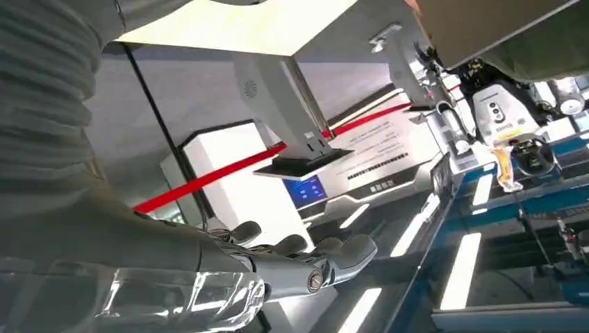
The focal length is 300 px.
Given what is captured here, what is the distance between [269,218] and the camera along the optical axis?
3974mm

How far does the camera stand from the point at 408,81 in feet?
11.286

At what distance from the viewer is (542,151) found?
5.761 feet

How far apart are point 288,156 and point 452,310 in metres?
1.959

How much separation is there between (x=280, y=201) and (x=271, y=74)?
2813 millimetres

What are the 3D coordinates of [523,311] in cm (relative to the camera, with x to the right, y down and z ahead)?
(156.4, 97.8, 203.3)

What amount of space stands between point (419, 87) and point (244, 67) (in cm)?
254.5

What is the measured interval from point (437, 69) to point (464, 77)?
182 millimetres

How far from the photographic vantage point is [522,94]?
165.2 centimetres

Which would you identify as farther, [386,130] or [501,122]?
[386,130]

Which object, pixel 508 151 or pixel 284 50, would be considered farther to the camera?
pixel 508 151

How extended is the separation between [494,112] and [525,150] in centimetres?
31.9

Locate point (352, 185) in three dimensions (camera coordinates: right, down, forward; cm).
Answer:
(176.0, 50.0, 918.6)

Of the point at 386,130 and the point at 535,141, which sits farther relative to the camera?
the point at 386,130

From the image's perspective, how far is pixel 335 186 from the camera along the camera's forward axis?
954.0 centimetres

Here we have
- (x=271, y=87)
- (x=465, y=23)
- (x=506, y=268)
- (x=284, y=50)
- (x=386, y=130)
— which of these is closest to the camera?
(x=465, y=23)

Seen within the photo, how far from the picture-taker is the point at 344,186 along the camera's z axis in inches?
368.32

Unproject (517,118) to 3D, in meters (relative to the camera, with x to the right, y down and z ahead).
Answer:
(1.249, -0.282, 1.665)

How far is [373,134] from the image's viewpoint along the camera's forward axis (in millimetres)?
8407

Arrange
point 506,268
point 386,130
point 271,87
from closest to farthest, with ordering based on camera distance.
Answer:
1. point 271,87
2. point 506,268
3. point 386,130

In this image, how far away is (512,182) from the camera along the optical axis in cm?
180.2

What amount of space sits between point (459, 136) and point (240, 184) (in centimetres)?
264.4

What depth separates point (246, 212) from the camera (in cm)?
378.8
